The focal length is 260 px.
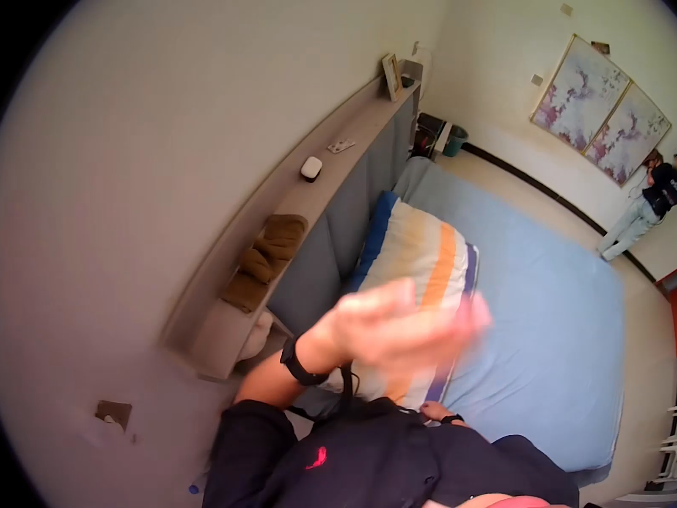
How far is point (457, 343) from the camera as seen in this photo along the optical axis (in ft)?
2.800

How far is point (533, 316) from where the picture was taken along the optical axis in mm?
1004

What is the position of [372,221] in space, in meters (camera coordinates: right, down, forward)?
(0.131, -0.126, 1.008)

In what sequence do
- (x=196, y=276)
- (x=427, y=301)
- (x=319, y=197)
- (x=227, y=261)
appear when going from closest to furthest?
(x=196, y=276) < (x=227, y=261) < (x=319, y=197) < (x=427, y=301)

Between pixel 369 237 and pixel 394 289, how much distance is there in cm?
86.0

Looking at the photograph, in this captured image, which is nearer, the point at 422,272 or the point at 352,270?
the point at 422,272

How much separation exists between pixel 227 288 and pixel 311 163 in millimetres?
379

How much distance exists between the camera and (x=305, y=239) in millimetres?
606

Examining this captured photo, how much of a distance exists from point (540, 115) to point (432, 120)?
3.220 feet

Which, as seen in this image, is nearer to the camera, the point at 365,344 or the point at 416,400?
the point at 365,344

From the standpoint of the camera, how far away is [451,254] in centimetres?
96.2

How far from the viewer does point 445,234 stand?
3.288ft

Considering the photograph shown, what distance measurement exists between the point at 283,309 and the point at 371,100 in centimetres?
84.5

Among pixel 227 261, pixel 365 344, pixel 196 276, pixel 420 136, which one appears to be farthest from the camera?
pixel 420 136

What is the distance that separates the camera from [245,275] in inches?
21.36

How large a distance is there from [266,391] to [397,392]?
56.6 centimetres

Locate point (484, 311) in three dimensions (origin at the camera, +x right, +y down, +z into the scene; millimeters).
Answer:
(615, 236, 956)

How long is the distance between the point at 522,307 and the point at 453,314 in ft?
1.609

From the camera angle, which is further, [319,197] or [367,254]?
[367,254]

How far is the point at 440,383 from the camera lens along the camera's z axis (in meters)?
0.775

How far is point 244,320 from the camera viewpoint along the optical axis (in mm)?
499

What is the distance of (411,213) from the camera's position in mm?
1008

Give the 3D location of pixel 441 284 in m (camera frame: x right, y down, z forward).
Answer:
(0.377, 0.110, 0.901)
